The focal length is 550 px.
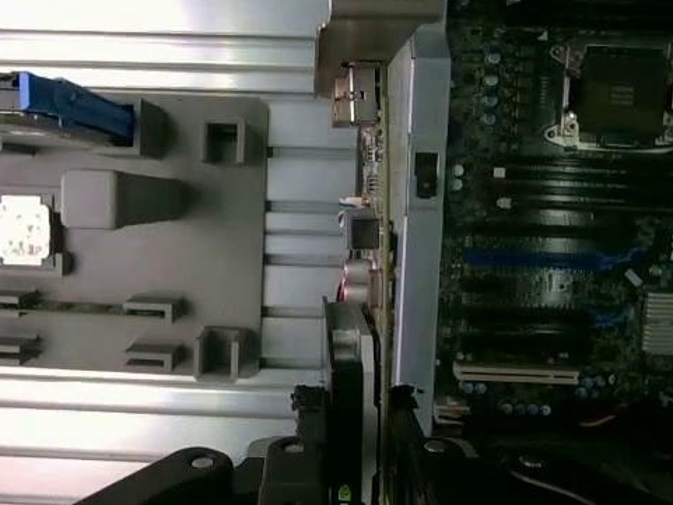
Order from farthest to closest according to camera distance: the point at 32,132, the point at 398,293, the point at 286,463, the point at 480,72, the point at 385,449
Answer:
1. the point at 480,72
2. the point at 32,132
3. the point at 398,293
4. the point at 385,449
5. the point at 286,463

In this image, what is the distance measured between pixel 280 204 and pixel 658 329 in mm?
286

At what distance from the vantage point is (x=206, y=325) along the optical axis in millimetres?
410

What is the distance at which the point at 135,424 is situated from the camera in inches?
16.73

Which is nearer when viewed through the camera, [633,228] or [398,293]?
[398,293]

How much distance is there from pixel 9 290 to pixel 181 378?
0.469 ft

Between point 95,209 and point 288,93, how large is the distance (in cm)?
18.5

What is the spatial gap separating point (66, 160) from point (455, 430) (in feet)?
1.12

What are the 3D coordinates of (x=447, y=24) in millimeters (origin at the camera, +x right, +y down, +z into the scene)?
(76, -157, 375)

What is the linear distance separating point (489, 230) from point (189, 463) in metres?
0.32

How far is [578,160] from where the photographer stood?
38.4cm

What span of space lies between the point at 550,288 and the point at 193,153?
27.5 cm

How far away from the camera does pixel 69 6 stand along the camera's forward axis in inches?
15.48

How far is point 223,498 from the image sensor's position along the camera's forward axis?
96 millimetres

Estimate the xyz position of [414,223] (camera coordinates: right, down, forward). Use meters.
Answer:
(0.034, -0.013, 0.240)

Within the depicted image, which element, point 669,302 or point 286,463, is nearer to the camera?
point 286,463

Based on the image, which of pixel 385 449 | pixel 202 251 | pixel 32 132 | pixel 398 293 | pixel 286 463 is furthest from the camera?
pixel 202 251

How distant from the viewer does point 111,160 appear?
1.314 ft

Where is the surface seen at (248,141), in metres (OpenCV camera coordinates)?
(-0.060, -0.075, 0.371)

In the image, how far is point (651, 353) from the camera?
398 mm

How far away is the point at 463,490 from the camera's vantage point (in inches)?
3.74

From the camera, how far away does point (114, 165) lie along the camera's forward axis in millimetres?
401

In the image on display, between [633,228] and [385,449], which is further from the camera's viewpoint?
[633,228]
